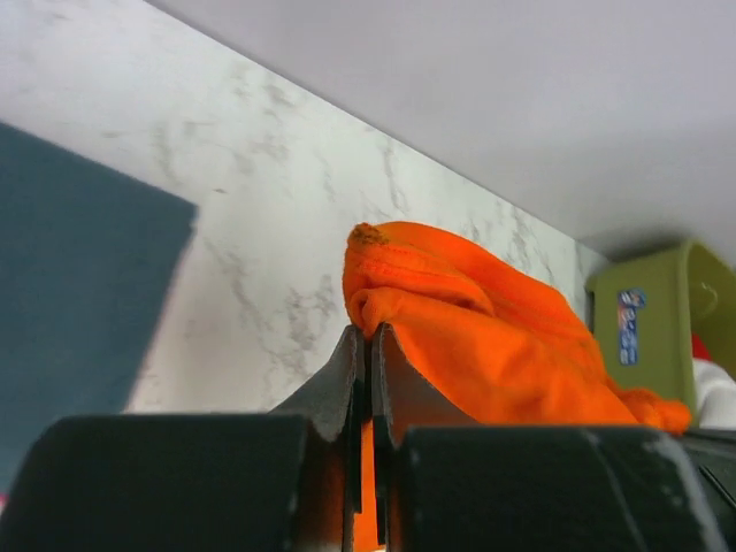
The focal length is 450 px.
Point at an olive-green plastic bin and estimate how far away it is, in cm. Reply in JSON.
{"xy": [702, 299], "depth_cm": 83.3}
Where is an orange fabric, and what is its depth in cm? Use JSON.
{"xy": [497, 339], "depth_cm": 16.6}
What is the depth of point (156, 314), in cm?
32.6
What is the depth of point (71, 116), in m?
0.412
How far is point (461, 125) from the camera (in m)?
0.579
